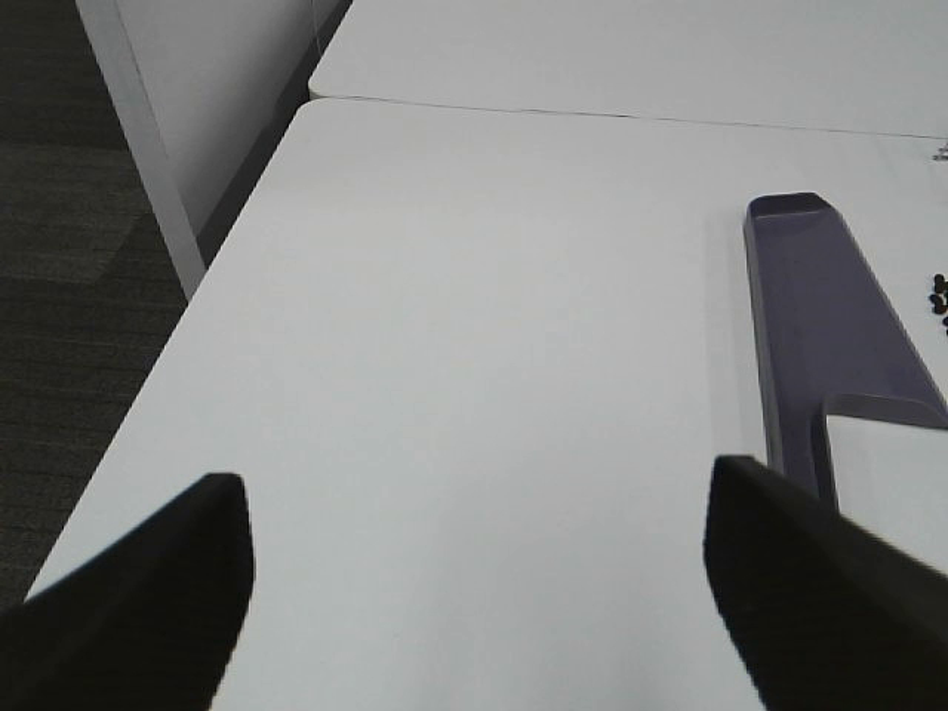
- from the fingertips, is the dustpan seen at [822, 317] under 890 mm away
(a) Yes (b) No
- a
